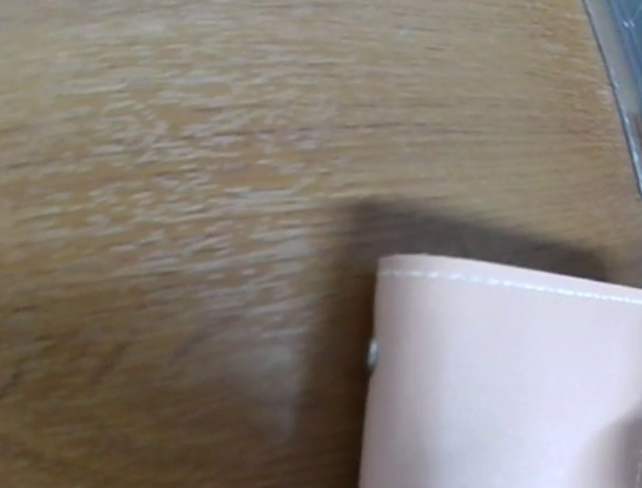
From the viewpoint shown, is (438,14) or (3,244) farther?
(438,14)

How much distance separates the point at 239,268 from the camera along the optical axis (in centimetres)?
9.1

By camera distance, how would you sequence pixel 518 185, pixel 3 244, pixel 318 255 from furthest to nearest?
pixel 518 185 > pixel 318 255 > pixel 3 244

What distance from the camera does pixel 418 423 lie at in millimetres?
84

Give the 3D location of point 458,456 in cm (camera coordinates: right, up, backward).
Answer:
(2.1, -3.3, -8.5)

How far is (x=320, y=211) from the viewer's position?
9.8cm

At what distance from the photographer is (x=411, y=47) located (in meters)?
0.110

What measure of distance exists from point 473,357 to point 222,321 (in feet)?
0.129

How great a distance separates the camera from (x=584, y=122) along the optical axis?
0.131m

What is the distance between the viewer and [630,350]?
0.333 feet

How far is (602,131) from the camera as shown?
5.27 inches

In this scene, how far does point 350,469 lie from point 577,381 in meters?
0.044

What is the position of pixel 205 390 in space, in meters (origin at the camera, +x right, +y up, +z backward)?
(-0.018, -0.022, -0.087)

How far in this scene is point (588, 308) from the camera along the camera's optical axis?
9.7cm

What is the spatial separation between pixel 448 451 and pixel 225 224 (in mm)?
50

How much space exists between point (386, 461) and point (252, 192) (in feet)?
0.154

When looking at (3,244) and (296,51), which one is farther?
(296,51)

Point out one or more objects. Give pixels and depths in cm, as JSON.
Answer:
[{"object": "pink card holder", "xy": [503, 445], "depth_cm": 8.8}]
